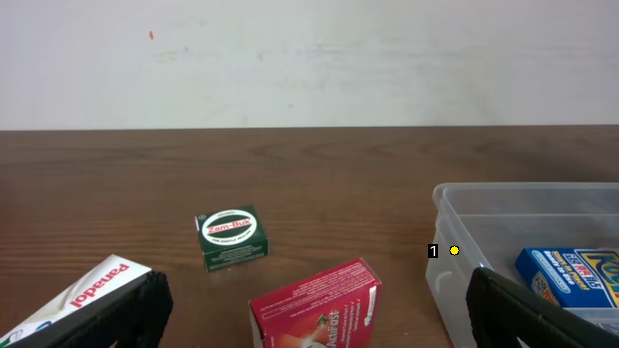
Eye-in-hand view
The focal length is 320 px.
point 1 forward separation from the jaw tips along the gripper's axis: 10.5 centimetres.
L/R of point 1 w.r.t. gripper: Right.
